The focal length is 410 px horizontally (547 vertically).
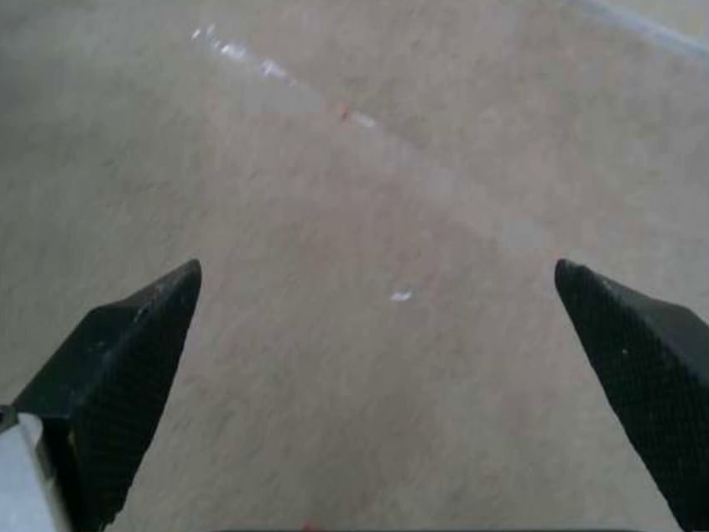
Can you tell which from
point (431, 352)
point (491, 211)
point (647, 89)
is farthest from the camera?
point (647, 89)

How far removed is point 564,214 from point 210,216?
0.962ft

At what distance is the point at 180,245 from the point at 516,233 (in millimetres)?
259

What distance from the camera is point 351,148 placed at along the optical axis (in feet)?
1.173

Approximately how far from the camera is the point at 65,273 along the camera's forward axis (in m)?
0.254

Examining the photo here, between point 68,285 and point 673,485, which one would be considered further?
point 68,285

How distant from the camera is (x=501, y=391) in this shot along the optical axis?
26.1 cm

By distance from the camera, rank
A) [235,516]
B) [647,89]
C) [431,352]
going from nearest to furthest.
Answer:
1. [235,516]
2. [431,352]
3. [647,89]

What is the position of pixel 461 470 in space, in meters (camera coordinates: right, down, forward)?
(0.060, 0.086, 0.233)

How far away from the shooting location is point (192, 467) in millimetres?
212

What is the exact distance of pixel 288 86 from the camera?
0.388 metres

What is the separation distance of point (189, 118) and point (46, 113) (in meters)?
0.113

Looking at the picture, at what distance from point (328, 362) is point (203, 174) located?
155 millimetres

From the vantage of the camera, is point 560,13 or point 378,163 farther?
point 560,13

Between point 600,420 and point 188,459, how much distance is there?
24.8 centimetres

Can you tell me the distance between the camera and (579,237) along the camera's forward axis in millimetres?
343

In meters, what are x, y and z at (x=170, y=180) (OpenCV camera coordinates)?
(-0.142, -0.049, 0.306)

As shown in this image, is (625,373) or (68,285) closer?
(625,373)

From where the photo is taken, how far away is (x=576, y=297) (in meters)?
0.114

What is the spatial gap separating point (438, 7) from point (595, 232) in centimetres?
30.1

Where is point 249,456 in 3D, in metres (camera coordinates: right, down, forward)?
(-0.057, 0.077, 0.220)

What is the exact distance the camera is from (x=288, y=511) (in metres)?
0.209

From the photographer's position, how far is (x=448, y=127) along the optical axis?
0.393 m
